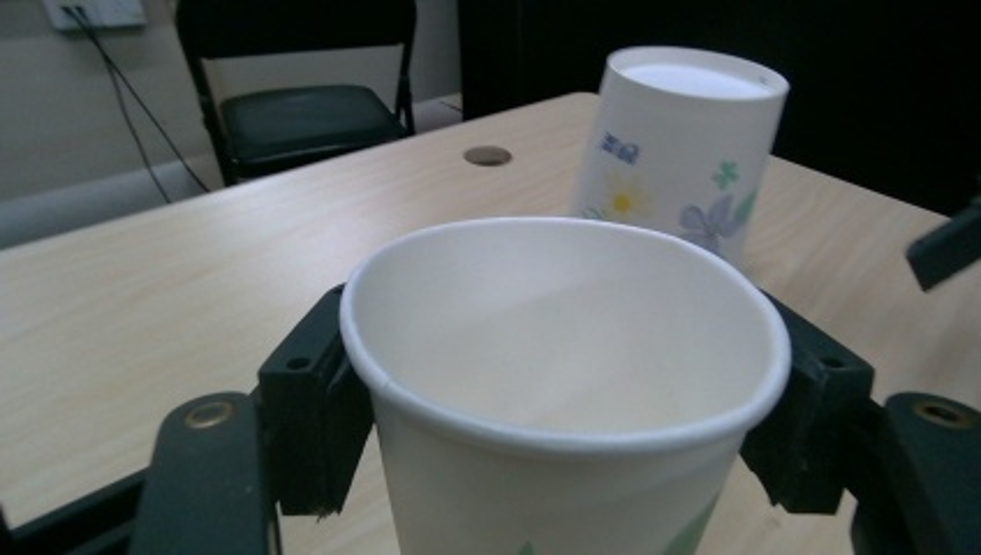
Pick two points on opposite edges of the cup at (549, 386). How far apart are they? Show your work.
Real span ≈ 5.2 cm
Edges: (366, 386), (783, 386)
Span in pixels = 783 − 366 = 417 px
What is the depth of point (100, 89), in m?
1.197
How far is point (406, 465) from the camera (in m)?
0.065
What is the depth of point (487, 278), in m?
0.102
